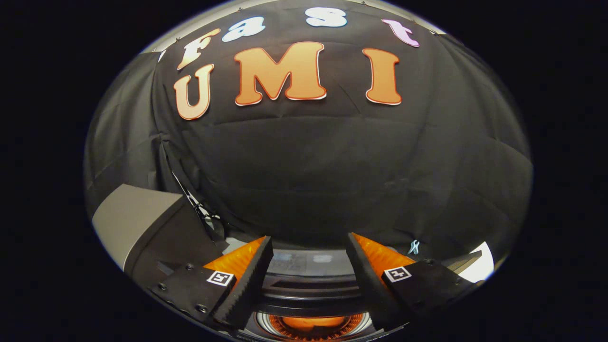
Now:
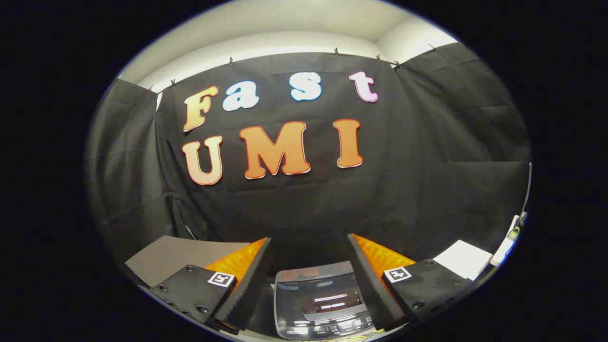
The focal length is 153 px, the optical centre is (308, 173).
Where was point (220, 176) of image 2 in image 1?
[207, 107]
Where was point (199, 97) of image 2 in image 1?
[199, 39]
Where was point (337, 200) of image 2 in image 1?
[360, 145]
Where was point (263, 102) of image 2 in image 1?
[270, 29]
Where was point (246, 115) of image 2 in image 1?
[247, 41]
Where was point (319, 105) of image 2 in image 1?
[344, 32]
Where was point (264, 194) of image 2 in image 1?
[260, 127]
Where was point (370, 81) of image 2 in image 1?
[408, 31]
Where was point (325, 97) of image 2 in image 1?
[351, 27]
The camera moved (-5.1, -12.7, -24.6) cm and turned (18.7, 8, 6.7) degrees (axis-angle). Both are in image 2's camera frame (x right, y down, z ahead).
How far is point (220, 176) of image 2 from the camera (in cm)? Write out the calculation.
Same point in image 1: (207, 107)
Lens distortion: too large to triangulate
Depth by eye ≈ 78.6 cm
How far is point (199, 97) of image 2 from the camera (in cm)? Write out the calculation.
Same point in image 1: (199, 39)
Lens distortion: too large to triangulate
Depth by eye ≈ 69.7 cm
